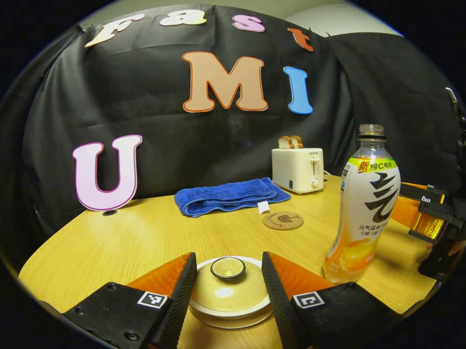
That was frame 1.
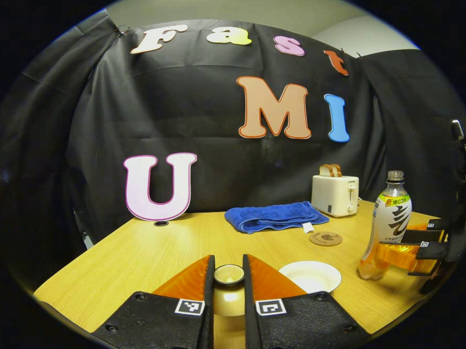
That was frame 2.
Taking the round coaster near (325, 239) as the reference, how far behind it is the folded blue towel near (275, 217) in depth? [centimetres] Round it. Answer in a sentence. From the viewpoint, the folded blue towel near (275, 217) is farther than the round coaster near (325, 239) by approximately 15 centimeters.
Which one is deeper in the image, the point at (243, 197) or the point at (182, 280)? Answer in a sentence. Of the point at (182, 280) and the point at (243, 197), the more remote from the camera is the point at (243, 197).
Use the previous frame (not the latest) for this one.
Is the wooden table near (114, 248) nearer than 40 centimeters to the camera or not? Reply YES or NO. YES
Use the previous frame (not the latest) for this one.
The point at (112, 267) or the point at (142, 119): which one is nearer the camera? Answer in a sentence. Looking at the point at (112, 267) and the point at (142, 119), the camera sits closer to the point at (112, 267).
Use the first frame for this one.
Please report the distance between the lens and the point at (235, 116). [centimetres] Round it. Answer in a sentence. The point at (235, 116) sits 64 centimeters from the camera.
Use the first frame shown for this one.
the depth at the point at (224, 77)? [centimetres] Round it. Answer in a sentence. By my estimate, the point at (224, 77) is 58 centimeters from the camera.
